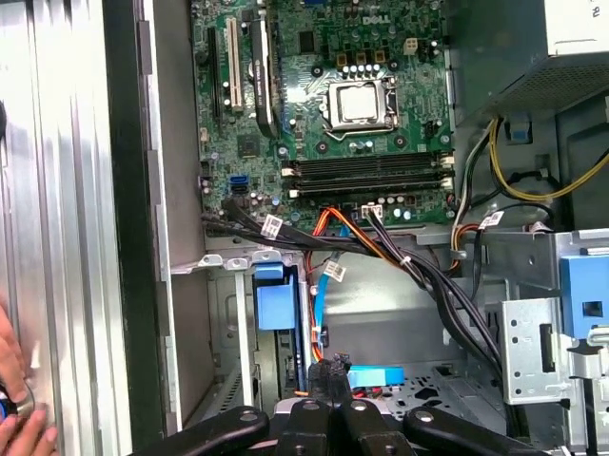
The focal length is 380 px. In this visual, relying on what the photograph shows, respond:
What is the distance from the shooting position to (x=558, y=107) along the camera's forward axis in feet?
1.102

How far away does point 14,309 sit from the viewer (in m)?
0.387

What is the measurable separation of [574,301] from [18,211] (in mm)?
486

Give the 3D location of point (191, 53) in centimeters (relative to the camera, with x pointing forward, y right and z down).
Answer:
(37.1, -11.2, -17.7)

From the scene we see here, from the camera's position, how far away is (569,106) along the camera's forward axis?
0.336 m

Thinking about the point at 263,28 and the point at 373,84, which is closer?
the point at 263,28

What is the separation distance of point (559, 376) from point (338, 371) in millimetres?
151

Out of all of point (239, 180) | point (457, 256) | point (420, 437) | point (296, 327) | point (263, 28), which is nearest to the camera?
point (420, 437)

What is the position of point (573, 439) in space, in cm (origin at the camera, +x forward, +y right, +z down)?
(21.9, 15.8, 12.2)

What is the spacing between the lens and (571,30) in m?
0.220

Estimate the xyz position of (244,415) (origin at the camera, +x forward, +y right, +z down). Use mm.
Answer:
(106, -17, 52)

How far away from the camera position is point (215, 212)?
1.194 feet

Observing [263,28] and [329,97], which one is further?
[329,97]

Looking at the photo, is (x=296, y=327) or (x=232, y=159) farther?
(x=232, y=159)

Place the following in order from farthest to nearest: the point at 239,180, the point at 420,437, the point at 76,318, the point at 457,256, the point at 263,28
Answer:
the point at 76,318
the point at 239,180
the point at 457,256
the point at 263,28
the point at 420,437

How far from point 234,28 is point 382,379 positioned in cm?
33.4

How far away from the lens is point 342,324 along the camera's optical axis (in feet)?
1.250

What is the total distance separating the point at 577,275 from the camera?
0.681ft

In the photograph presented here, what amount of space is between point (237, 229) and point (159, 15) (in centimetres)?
16.6

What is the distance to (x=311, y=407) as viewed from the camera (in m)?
0.114

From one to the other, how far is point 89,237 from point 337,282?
259 mm

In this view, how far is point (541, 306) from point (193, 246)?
0.261 metres

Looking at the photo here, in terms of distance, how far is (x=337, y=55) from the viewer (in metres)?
0.363
